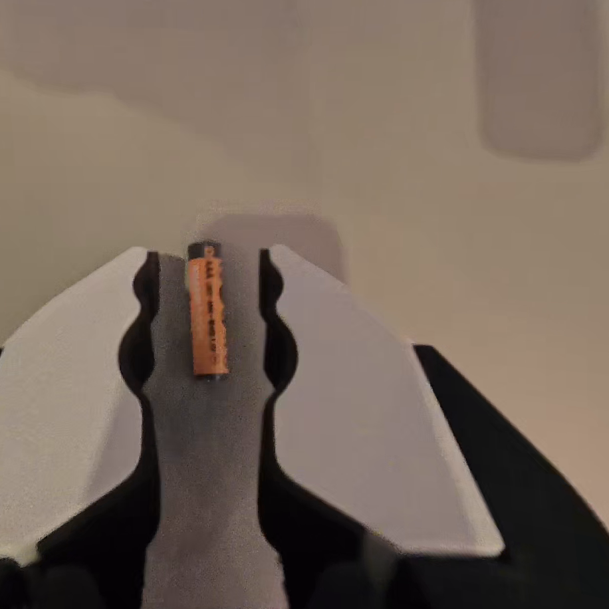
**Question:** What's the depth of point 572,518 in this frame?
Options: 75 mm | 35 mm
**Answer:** 75 mm

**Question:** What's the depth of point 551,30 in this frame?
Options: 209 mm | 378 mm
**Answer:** 209 mm

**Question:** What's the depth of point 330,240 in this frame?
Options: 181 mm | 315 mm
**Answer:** 181 mm

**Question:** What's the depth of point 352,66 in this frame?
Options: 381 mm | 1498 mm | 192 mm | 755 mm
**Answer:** 192 mm

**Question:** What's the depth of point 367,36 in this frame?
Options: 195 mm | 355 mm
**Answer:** 195 mm

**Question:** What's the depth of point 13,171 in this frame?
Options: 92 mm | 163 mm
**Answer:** 163 mm

